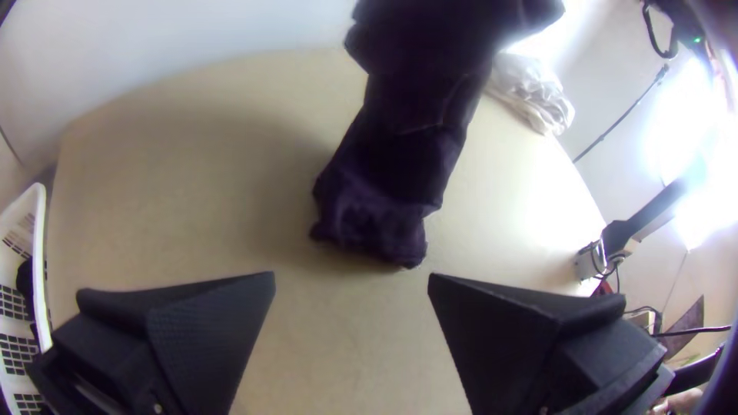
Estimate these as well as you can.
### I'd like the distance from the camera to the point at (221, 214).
301 millimetres

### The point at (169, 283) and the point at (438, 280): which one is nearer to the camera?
the point at (438, 280)

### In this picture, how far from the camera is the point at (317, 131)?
390 millimetres

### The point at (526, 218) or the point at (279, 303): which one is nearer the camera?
the point at (279, 303)

